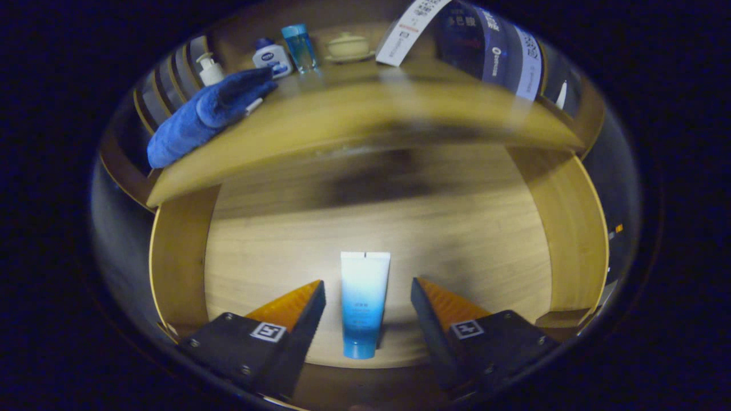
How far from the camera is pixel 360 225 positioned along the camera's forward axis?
0.738 ft

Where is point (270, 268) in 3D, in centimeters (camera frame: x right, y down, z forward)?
(-12.4, 7.9, 20.3)

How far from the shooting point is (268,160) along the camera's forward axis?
0.114 metres

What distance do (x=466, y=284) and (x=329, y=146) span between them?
211 millimetres

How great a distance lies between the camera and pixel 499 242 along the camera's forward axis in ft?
0.657

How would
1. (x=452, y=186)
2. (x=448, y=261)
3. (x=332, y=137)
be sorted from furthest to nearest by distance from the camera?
(x=452, y=186) → (x=448, y=261) → (x=332, y=137)

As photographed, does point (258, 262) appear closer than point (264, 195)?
Yes

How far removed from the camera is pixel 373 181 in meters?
0.255

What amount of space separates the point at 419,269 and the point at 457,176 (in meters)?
0.163

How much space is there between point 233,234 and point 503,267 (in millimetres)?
381

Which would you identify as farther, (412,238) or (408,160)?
(408,160)

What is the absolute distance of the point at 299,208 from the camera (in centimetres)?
24.2

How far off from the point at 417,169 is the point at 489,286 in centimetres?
20.8

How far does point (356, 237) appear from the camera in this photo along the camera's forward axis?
219 millimetres

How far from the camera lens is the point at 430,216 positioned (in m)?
0.225

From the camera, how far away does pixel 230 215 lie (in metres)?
0.240

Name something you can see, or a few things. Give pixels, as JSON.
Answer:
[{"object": "white paper strip", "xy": [408, 27]}, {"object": "saucer", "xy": [348, 47]}, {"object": "drawer", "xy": [177, 257]}, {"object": "white-to-blue tube", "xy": [363, 302]}, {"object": "table", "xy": [365, 117]}, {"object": "dark banner", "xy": [491, 48]}]

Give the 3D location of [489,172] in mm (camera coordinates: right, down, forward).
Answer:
(196, -77, 253)
